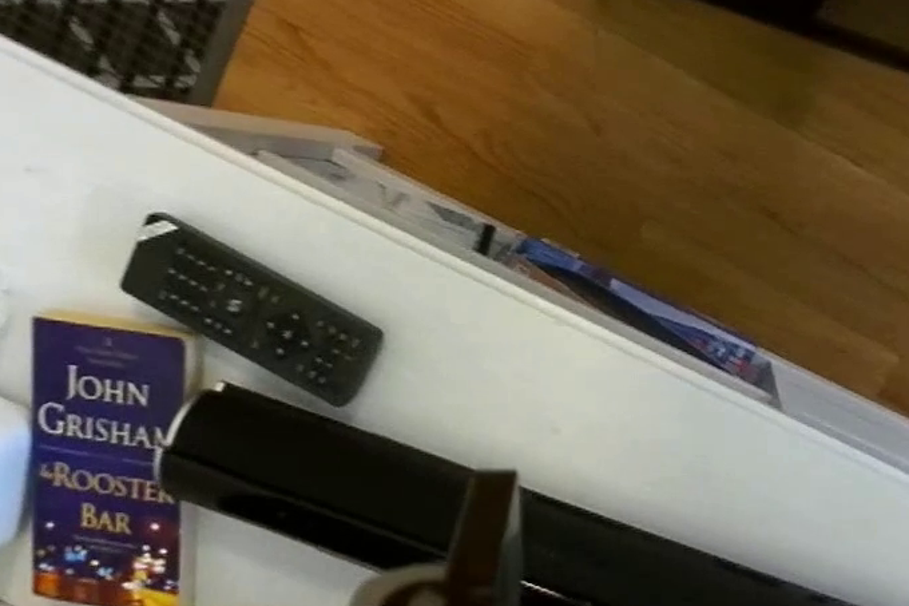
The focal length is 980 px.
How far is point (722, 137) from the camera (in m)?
1.18
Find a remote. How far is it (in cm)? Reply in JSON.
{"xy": [195, 277], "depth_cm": 61.3}
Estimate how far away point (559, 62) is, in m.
1.20
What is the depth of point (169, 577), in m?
0.66
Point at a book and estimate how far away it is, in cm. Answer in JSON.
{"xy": [111, 368], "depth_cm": 63.2}
